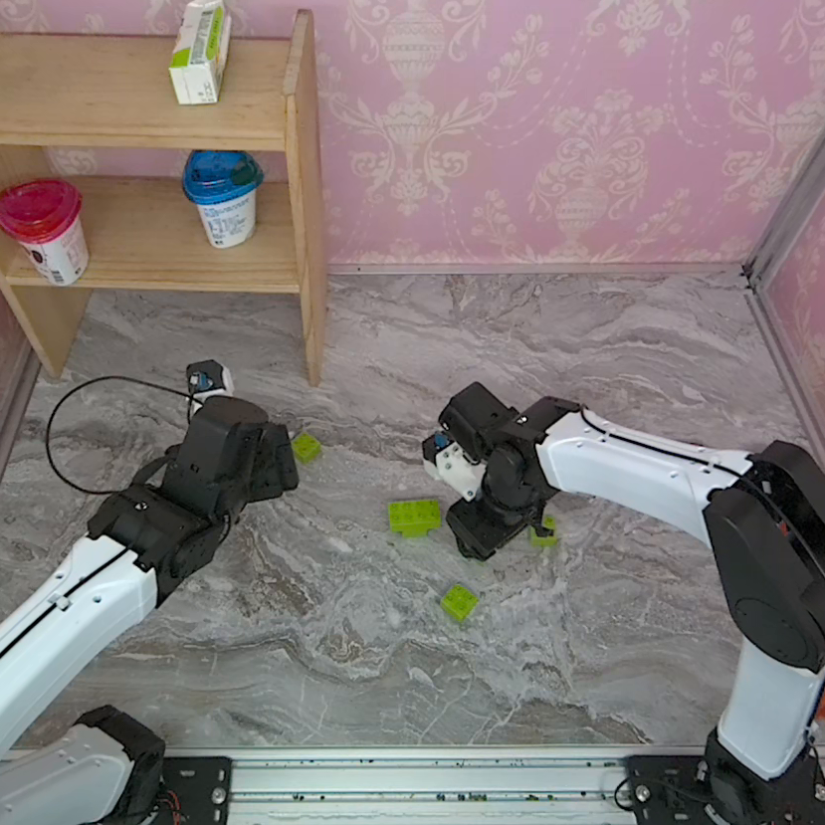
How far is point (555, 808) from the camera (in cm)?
75.1
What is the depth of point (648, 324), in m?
1.164
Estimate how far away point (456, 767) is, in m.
0.785
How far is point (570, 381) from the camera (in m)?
1.092
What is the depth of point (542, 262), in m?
1.263
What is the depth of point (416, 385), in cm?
108.6
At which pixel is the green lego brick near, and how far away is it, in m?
(460, 602), 0.868 m
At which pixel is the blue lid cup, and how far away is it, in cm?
(224, 196), 88.1 cm
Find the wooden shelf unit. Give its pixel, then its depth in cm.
(72, 192), 87.5 cm
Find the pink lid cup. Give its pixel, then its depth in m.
(61, 256), 0.870 m
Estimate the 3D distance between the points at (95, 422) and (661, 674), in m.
0.792
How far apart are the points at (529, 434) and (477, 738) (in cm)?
36.2
